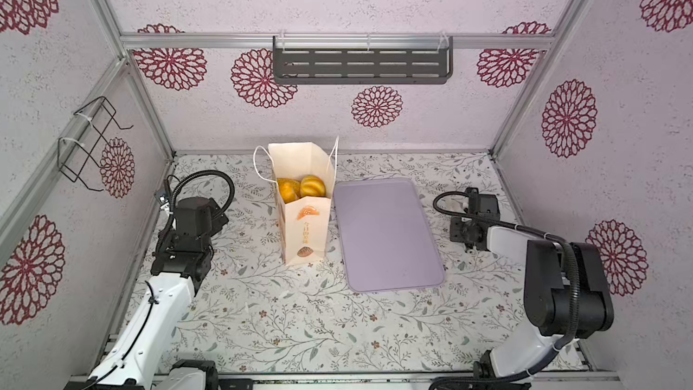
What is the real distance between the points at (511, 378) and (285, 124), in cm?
92.1
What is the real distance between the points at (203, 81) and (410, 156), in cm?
73.7
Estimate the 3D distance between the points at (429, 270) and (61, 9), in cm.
108.1
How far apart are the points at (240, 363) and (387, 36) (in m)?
0.907
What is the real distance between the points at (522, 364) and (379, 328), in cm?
33.4
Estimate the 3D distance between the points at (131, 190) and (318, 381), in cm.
75.3
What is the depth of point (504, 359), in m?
0.631
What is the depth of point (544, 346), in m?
0.538
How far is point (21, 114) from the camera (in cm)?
65.1
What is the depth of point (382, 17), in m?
0.916
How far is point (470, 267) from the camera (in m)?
0.961
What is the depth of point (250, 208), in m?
1.084
